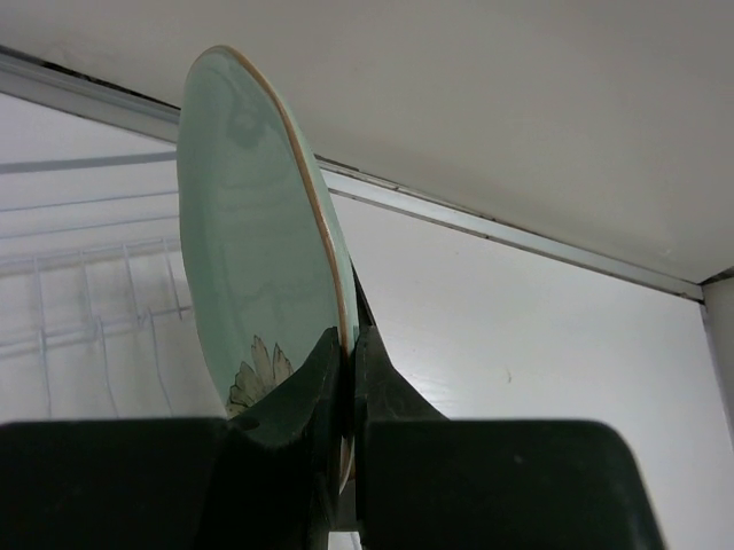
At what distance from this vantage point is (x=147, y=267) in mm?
375

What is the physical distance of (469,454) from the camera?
32mm

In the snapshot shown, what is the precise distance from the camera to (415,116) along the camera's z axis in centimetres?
42.3

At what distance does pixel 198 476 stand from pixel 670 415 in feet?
1.969

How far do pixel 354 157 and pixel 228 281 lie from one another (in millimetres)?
284

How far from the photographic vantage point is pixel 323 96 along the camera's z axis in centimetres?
41.4

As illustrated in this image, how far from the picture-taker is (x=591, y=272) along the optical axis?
21.65 inches

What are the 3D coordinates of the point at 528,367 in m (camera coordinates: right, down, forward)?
(0.163, 0.091, 0.463)

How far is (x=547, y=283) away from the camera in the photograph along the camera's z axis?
0.518 m

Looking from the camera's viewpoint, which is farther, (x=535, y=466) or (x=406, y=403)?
(x=406, y=403)

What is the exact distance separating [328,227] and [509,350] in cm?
37.5

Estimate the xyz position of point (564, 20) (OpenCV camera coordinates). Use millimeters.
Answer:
(143, -190, 329)

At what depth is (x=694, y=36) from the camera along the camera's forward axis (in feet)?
1.083

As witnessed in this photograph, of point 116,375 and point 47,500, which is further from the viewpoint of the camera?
point 116,375

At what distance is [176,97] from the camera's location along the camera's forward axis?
433mm

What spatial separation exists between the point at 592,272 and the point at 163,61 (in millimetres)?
514

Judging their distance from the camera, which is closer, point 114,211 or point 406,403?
point 406,403

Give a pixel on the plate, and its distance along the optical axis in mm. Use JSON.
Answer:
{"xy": [252, 228], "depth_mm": 204}
